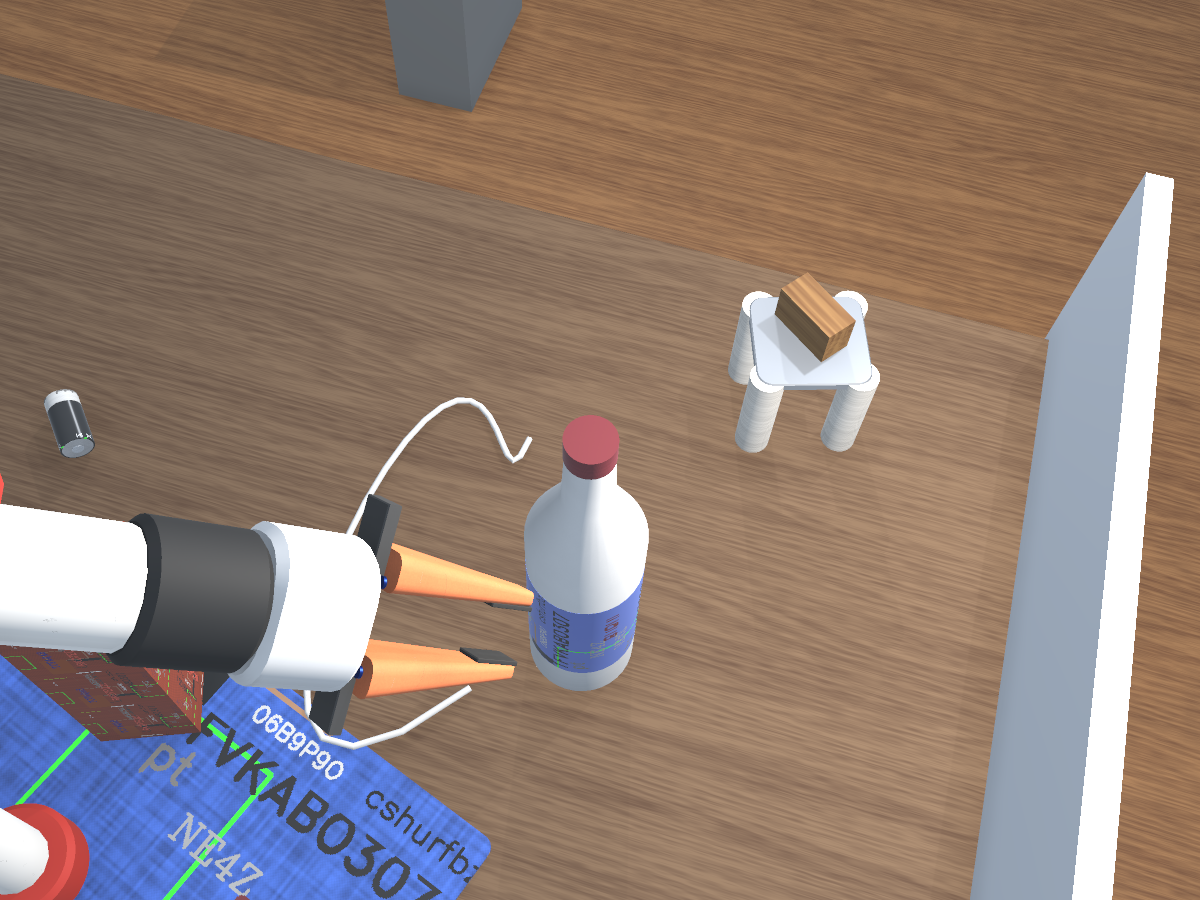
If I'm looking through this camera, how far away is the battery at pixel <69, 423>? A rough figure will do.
The battery at pixel <69, 423> sits about 95 cm away.
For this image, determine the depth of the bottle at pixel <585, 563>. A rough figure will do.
I'd estimate 71 cm.
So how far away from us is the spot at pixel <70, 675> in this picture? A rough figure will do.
I'd estimate 74 cm.
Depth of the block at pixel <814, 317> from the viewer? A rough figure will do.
Estimated at 90 cm.
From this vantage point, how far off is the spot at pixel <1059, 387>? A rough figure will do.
Somewhere near 97 cm.
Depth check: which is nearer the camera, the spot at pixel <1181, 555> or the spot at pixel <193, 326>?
The spot at pixel <193, 326>, I think.
